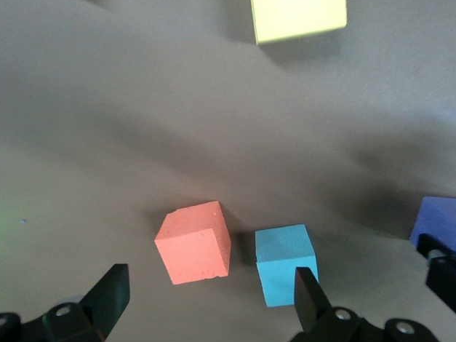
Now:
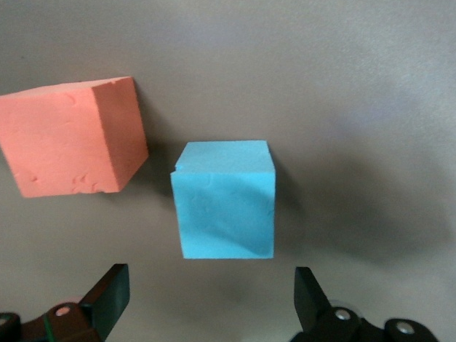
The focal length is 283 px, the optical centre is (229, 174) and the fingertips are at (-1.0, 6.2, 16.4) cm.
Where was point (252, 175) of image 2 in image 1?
[302, 259]
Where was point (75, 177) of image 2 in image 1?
[203, 271]
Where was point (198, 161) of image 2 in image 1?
[268, 250]
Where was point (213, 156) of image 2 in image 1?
[275, 244]
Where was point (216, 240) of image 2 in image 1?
[285, 295]
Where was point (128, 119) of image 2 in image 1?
[222, 228]
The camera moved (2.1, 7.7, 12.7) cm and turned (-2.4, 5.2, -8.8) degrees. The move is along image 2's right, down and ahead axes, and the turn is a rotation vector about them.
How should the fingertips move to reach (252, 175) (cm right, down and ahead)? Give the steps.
Same point in image 1: (302, 259)
Lens distortion: small
Without the rotation = (302, 259) rotated by (2.4, -5.2, 8.8) degrees = (262, 253)
Parallax in y = 253 - 175 = 78 px
Pixels from centre = 253 - 174 = 79 px
Depth = (focal length * move down - pixels from centre * move ahead) / parallax = (283 * 7.7 - 79 * 12.7) / 78 = (2179.1 - 1003.3) / 78 = 1175.8 / 78 = 15.1 cm
Right of the camera = (x - centre x) * depth / focal length = (252 - 229) * 15.1 / 283 = 1.2 cm
Down from the camera = (y - centre y) * depth / focal length = (175 - 174) * 15.1 / 283 = 0.1 cm
Offset = (right, down, depth) - fingertips = (1.2, 0.1, 15.1) - (-1.0, 6.2, 16.4) = (2.2, -6.1, -1.3) cm
Between the fingers? no
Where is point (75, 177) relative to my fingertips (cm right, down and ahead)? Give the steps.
Same point in image 1: (203, 271)
Lens distortion: small
Without the rotation = (203, 271) rotated by (2.4, -5.2, 8.8) degrees = (164, 252)
Parallax in x = 164 - 75 = 89 px
Pixels from centre = 164 - 229 = -65 px
Depth = (focal length * move right - pixels from centre * move ahead) / parallax = (283 * 2.1 - (-65) * 12.7) / 89 = (594.3 - (-825.5)) / 89 = 1419.8 / 89 = 16.0 cm
Right of the camera = (x - centre x) * depth / focal length = (75 - 229) * 16.0 / 283 = -8.7 cm
Down from the camera = (y - centre y) * depth / focal length = (177 - 174) * 16.0 / 283 = 0.2 cm
Offset = (right, down, depth) - fingertips = (-8.7, 0.2, 16.0) - (-1.0, 6.2, 16.4) = (-7.7, -6.0, -0.4) cm
Between the fingers? no
